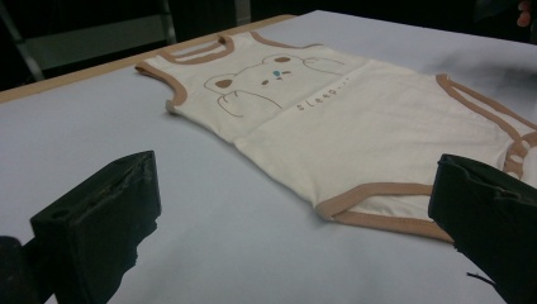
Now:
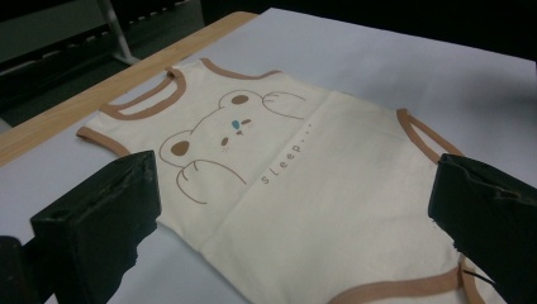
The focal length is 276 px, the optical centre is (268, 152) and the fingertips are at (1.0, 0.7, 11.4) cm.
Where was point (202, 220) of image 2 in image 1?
[237, 125]
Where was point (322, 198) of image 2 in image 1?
[355, 123]
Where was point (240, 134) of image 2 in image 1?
[279, 79]
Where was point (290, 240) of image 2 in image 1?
[321, 145]
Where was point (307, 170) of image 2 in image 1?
[341, 105]
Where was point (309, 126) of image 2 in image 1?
[346, 79]
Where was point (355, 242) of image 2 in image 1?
[386, 154]
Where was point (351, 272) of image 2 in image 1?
[381, 173]
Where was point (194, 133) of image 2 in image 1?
[237, 76]
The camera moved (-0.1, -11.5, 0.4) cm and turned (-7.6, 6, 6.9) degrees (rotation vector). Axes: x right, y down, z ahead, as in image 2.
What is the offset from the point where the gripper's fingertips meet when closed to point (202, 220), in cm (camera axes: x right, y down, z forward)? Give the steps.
Match in image 1: (237, 125)
Lens distortion: small
Corrected for the turn = (237, 125) rotated by (7.6, -6, -6.9) degrees = (201, 92)
Parallax in y = 92 − 220 = -128 px
Pixels from centre = 92 − 152 = -60 px
Depth = (focal length × move down − pixels from centre × move ahead) / parallax = (276 × (-11.5) − (-60) × 0.4) / (-128) = (-3174 − (-24)) / (-128) = -3150 / (-128) = 24.6 cm
Right of the camera = (x − centre x) × depth / focal length = (202 − 268) × 24.6 / 276 = -5.9 cm
Down from the camera = (y − centre y) × depth / focal length = (220 − 152) × 24.6 / 276 = 6.1 cm
From the fingertips = (right, down, depth) − fingertips = (-5.9, 6.1, 24.6) − (1.0, 0.7, 11.4) = (-6.9, 5.4, 13.2) cm
Would closing now pinch that exact spot? no
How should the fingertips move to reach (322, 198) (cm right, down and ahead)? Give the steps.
Match in image 1: (355, 123)
Lens distortion: small
Corrected for the turn = (355, 123) rotated by (7.6, -6, -6.9) degrees = (320, 78)
Parallax in y = 78 − 198 = -120 px
Pixels from centre = 78 − 152 = -74 px
Depth = (focal length × move down − pixels from centre × move ahead) / parallax = (276 × (-11.5) − (-74) × 0.4) / (-120) = (-3174 − (-29.6)) / (-120) = -3144.4 / (-120) = 26.2 cm
Right of the camera = (x − centre x) × depth / focal length = (322 − 268) × 26.2 / 276 = 5.1 cm
Down from the camera = (y − centre y) × depth / focal length = (198 − 152) × 26.2 / 276 = 4.4 cm
From the fingertips = (right, down, depth) − fingertips = (5.1, 4.4, 26.2) − (1.0, 0.7, 11.4) = (4.1, 3.7, 14.8) cm
Would closing now pinch that exact spot? no
